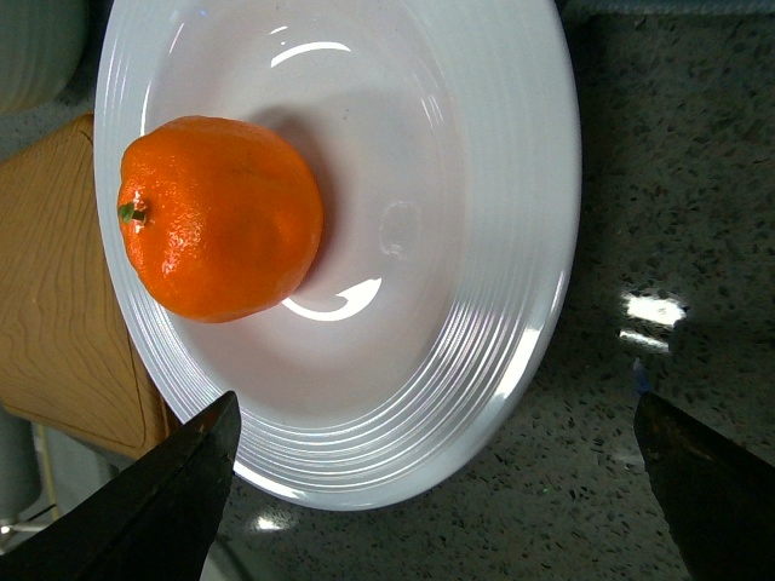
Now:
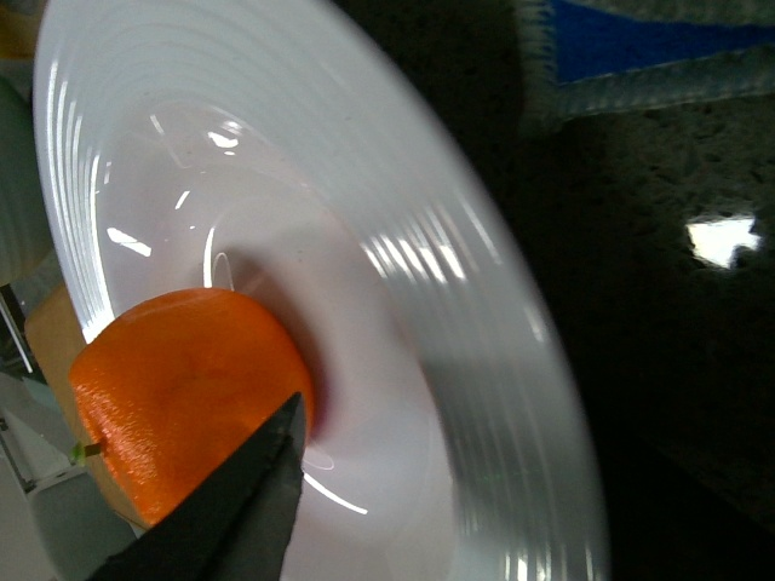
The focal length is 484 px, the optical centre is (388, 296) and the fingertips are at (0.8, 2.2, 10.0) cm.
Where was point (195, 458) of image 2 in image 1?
[236, 237]
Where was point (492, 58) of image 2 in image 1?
out of view
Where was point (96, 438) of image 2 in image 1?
[144, 207]
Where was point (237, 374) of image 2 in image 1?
[283, 182]
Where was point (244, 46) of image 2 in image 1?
out of view
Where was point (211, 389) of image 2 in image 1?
[261, 183]
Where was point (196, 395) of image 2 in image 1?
[249, 183]
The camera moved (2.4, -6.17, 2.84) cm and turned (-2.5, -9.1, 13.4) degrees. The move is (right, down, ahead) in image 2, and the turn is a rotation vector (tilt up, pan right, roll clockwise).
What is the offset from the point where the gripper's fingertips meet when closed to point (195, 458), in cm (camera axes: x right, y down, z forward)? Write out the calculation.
Same point in image 1: (236, 237)
Lens distortion: small
Corrected for the turn = (236, 237) rotated by (2.5, 9.1, -13.4) degrees = (304, 245)
Disparity in y = 245 - 458 = -213 px
Pixels from centre = 245 - 296 = -51 px
Depth = (focal length · move down - pixels from centre · move ahead) / disparity = (484 · (-6.17) - (-51) · 2.84) / (-213) = (-2986.28 - (-144.84)) / (-213) = -2841.44 / (-213) = 13.3 cm
Right of the camera = (x - centre x) · depth / focal length = (195 - 388) · 13.3 / 484 = -5.3 cm
Down from the camera = (y - centre y) · depth / focal length = (458 - 296) · 13.3 / 484 = 4.5 cm
From the fingertips = (right, down, depth) - fingertips = (-5.3, 4.5, 13.3) - (0.8, 2.2, 10.0) = (-6.1, 2.3, 3.3) cm
Between the fingers? no
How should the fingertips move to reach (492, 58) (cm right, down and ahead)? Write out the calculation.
Same point in image 1: out of view, so can't triangulate
Depth by eye ≈ 8.7 cm
Right of the camera = (x - centre x) · depth / focal length = (492 - 388) · 8.7 / 484 = 1.9 cm
Down from the camera = (y - centre y) · depth / focal length = (58 - 296) · 8.7 / 484 = -4.3 cm
From the fingertips = (right, down, depth) - fingertips = (1.9, -4.3, 8.7) - (0.8, 2.2, 10.0) = (1.1, -6.5, -1.3) cm
Between the fingers? no
